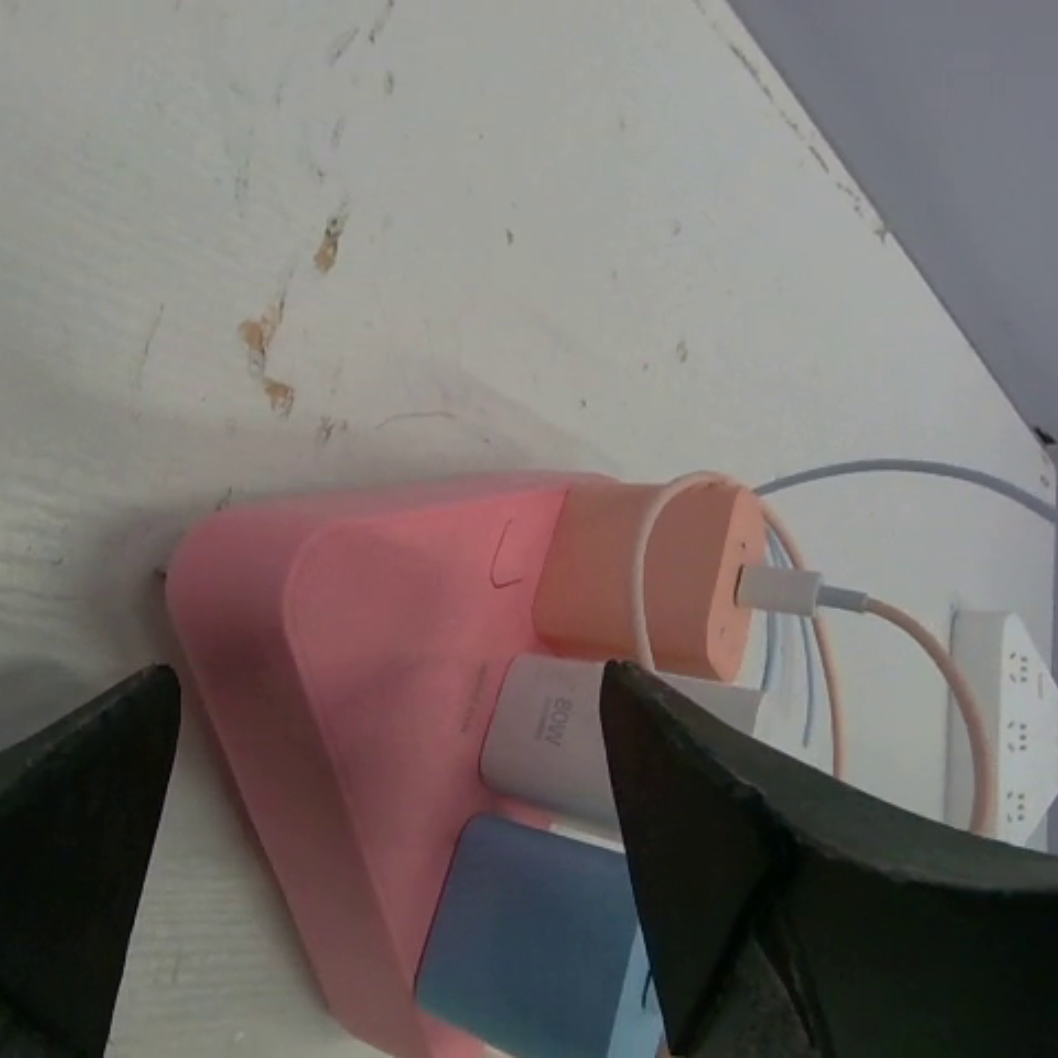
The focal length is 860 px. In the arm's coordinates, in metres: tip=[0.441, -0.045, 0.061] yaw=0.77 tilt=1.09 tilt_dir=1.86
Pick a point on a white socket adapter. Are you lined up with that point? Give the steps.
White socket adapter: at (545, 750)
Going straight down, the gripper lands at: (363, 674)
Error right in the picture ≈ 0.042 m
Error up in the picture ≈ -0.018 m
Picture right, in the arm's axes = (cos(yaw), sin(yaw)) = (cos(0.77), sin(0.77)) = (0.718, 0.696)
Picture up, in the arm's axes = (-sin(yaw), cos(yaw)) = (-0.696, 0.718)
Move = error right * picture right + error up * picture up = 0.042 * (0.718, 0.696) + (-0.018) * (-0.696, 0.718) = (0.043, 0.016) m
New position = tip + move = (0.441, -0.045) + (0.043, 0.016) = (0.484, -0.029) m
Length of the move = sqrt(0.043^2 + 0.016^2) = 0.046 m
Lined up (within 0.02 m)? 0.046 >= 0.02, so no
